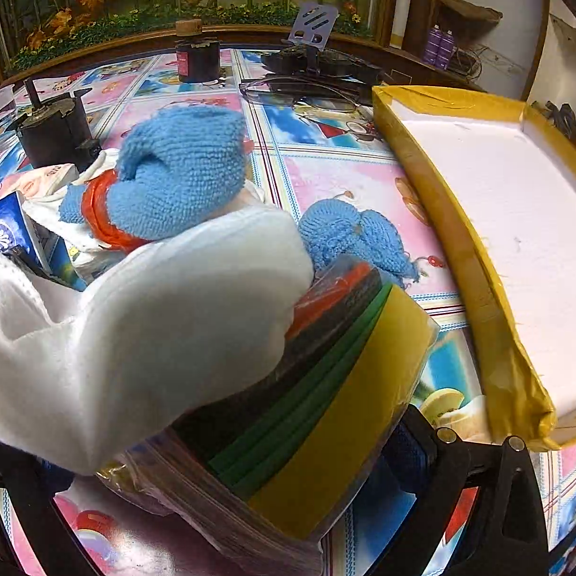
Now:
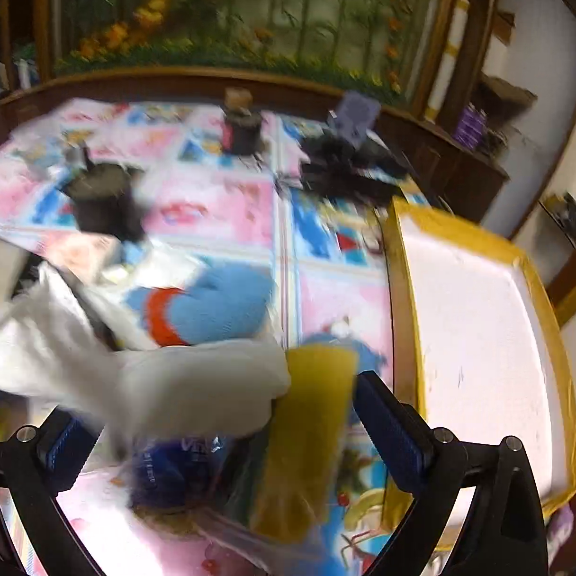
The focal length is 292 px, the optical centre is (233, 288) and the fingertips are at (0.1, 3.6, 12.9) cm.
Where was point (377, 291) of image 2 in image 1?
[378, 168]
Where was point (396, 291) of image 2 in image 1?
[409, 165]
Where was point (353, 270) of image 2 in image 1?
[344, 151]
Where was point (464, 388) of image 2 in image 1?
[526, 253]
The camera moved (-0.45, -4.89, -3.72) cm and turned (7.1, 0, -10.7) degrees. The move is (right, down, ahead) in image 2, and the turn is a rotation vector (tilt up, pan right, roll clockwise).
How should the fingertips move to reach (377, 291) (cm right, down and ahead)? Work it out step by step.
Match in image 1: (378, 168)
Lens distortion: too large to triangulate
Depth by eye: about 23.8 cm
Right of the camera: about 12.9 cm
Down from the camera: about 0.3 cm
From the fingertips = (right, down, depth) - fingertips = (12.9, 0.3, 23.8) - (0.1, 3.6, 12.9) = (12.8, -3.3, 10.9) cm
Between the fingers? no
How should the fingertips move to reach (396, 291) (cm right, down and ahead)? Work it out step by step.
Match in image 1: (409, 165)
Lens distortion: too large to triangulate
Depth by eye: about 22.4 cm
Right of the camera: about 14.1 cm
Down from the camera: about 0.3 cm
From the fingertips = (right, down, depth) - fingertips = (14.1, 0.3, 22.4) - (0.1, 3.6, 12.9) = (14.0, -3.3, 9.5) cm
Between the fingers? no
